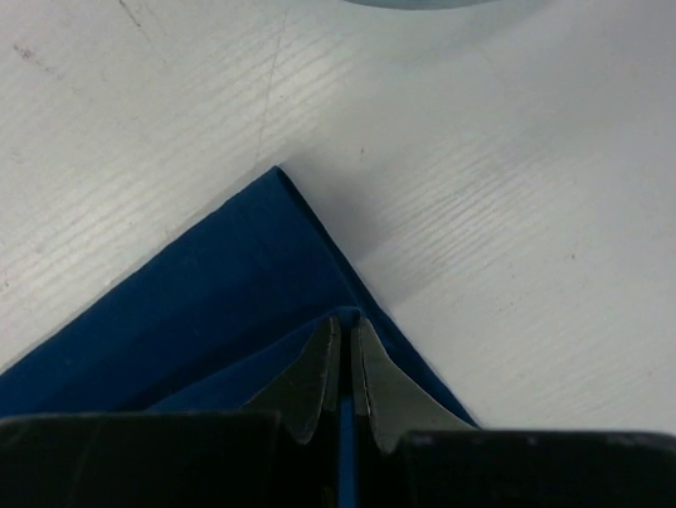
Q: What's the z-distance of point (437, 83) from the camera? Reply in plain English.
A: The depth is 18.8 centimetres.
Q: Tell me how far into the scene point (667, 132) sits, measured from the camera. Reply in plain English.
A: It's 19.1 centimetres away.
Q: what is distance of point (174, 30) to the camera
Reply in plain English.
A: It's about 18.6 centimetres away.
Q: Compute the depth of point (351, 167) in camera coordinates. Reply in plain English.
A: 19.8 centimetres or so.
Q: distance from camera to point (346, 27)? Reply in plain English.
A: Close to 18.4 centimetres.
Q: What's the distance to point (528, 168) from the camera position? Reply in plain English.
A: Approximately 19.6 centimetres.
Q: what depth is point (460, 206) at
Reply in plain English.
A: Around 20.1 centimetres.
